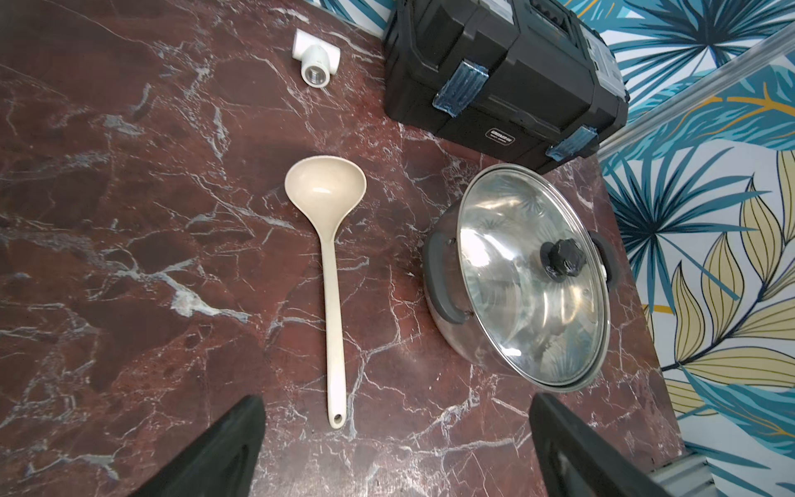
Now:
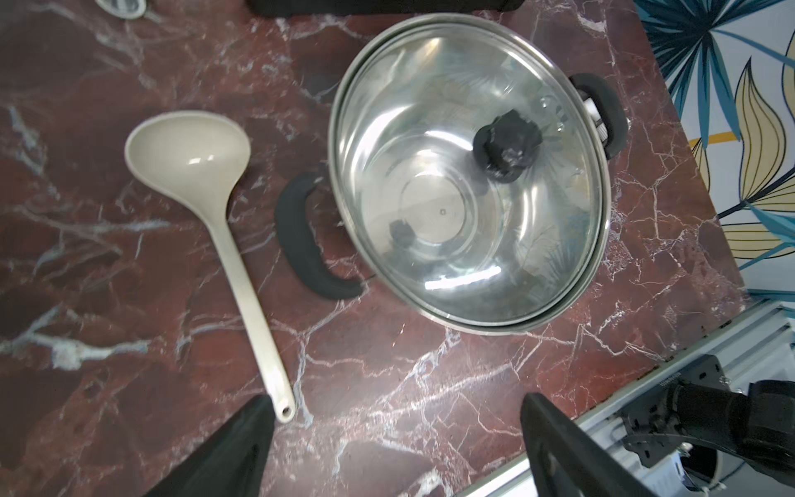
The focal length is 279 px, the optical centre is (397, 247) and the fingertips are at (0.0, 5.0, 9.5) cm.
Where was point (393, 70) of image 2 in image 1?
[496, 187]
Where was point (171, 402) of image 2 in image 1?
[250, 376]
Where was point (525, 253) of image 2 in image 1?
[542, 340]
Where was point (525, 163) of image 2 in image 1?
[575, 273]
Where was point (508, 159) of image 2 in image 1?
[566, 267]
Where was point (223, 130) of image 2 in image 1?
[357, 179]
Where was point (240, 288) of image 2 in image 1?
[330, 297]
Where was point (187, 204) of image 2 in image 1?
[310, 219]
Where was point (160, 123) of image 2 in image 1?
[325, 159]
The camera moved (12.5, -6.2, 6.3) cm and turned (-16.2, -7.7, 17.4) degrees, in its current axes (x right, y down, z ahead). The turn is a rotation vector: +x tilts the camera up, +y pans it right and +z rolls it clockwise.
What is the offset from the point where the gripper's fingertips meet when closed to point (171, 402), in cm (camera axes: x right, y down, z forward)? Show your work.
In image 1: (250, 376)
Lens distortion: small
Without the rotation = (250, 376) rotated by (16.2, 7.7, -17.4) degrees = (333, 313)
Shift in x = 333 - 171 = 162 px
Pixels from centre = 333 - 397 = -64 px
Depth = (focal length · move right - pixels from centre · move ahead) / shift = (279 · 12.5 - (-64) · 6.3) / 162 = (3487.5 - (-403.2)) / 162 = 3890.7 / 162 = 24.0 cm
Right of the camera ≈ -19.5 cm
Down from the camera ≈ 12.6 cm
Offset = (right, down, depth) - fingertips = (-19.5, 12.6, 24.0) - (0.0, 5.0, 9.5) = (-19.5, 7.6, 14.5) cm
Between the fingers? no
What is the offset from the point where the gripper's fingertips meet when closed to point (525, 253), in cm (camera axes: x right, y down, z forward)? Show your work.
In image 1: (542, 340)
Lens distortion: small
Without the rotation = (542, 340) rotated by (16.2, 7.7, -17.4) degrees = (598, 208)
Shift in x = 598 - 525 = 73 px
Pixels from centre = 598 - 397 = 201 px
Depth = (focal length · move right - pixels from centre · move ahead) / shift = (279 · 12.5 - 201 · 6.3) / 73 = (3487.5 - 1266.3) / 73 = 2221.2 / 73 = 30.4 cm
Right of the camera = (x - centre x) · depth / focal length = (525 - 397) · 30.4 / 279 = 13.9 cm
Down from the camera = (y - centre y) · depth / focal length = (253 - 247) · 30.4 / 279 = 0.7 cm
Offset = (right, down, depth) - fingertips = (13.9, 0.7, 30.4) - (0.0, 5.0, 9.5) = (13.9, -4.3, 20.9) cm
Between the fingers? no
